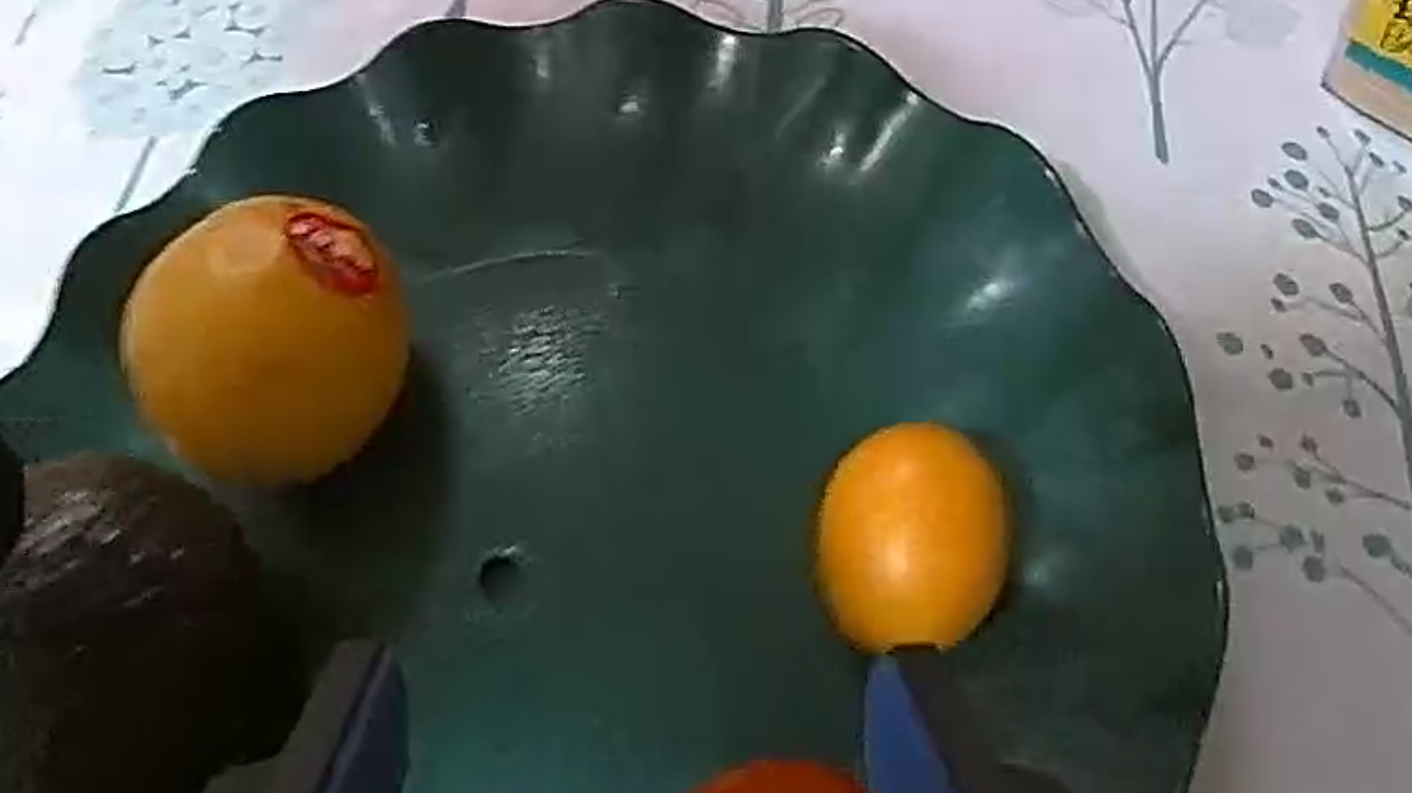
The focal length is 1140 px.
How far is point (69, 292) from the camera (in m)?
0.231
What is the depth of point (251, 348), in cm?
18.7
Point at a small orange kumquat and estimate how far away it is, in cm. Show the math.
Position in the image: (911, 537)
Opposite edges: (811, 545), (1015, 529)
Span in the image = √((1015 − 811)² + (545 − 529)²) = 205 px
True span ≈ 3.2 cm
Distance from the camera = focal length × true span ÷ span in the image = 1140 × 3.2 ÷ 205 = 17.8 cm
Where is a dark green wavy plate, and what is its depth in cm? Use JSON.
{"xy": [1115, 398], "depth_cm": 17.7}
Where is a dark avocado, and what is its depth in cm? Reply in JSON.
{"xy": [103, 639], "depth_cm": 15.7}
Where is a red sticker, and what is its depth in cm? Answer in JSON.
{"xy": [333, 255], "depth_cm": 19.7}
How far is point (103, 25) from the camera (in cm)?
32.4
